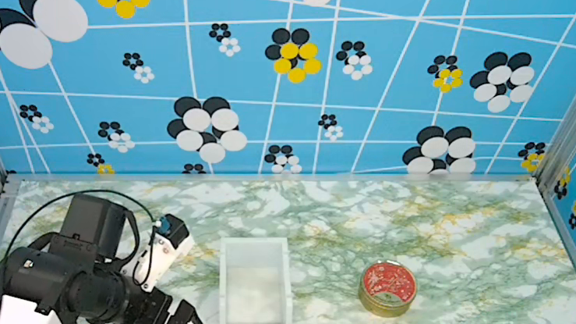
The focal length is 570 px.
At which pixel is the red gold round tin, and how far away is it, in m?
(386, 289), 1.004 m
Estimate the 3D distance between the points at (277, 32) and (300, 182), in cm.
32.8
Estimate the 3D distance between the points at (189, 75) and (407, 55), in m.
0.402
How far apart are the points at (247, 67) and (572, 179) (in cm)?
71.0
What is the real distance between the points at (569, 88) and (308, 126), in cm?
49.5
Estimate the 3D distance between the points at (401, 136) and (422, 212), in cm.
16.6
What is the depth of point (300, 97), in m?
1.121
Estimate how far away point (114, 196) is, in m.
1.196
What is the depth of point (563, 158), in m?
1.188
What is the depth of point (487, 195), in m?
1.193
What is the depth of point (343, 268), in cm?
108.3
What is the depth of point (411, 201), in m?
1.190
